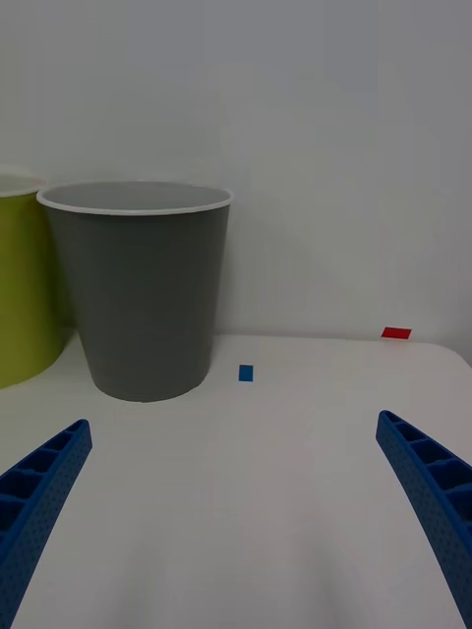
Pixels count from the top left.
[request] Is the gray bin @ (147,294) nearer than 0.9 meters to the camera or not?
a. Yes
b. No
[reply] a. Yes
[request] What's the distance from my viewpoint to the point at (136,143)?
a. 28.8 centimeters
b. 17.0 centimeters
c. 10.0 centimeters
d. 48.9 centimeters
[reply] d. 48.9 centimeters
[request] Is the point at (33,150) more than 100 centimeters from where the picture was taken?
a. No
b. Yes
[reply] a. No
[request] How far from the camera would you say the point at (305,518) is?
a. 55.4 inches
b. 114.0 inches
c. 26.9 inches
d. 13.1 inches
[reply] d. 13.1 inches
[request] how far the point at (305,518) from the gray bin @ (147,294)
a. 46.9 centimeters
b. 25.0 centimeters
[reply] b. 25.0 centimeters
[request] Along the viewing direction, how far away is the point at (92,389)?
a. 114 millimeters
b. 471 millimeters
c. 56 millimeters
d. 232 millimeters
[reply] b. 471 millimeters
